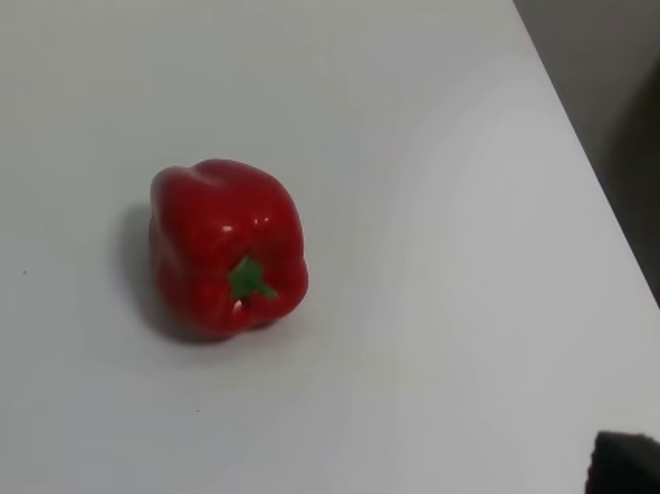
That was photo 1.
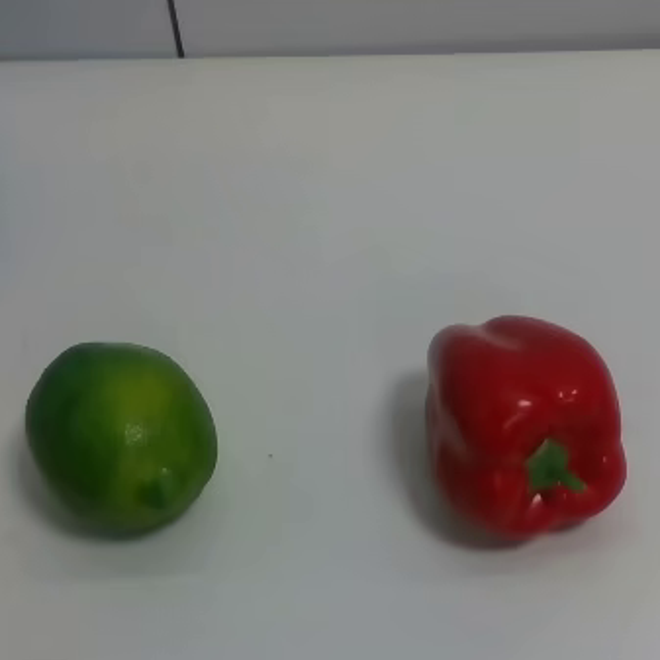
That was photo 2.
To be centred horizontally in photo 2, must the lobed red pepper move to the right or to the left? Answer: left
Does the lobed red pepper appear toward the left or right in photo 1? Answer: left
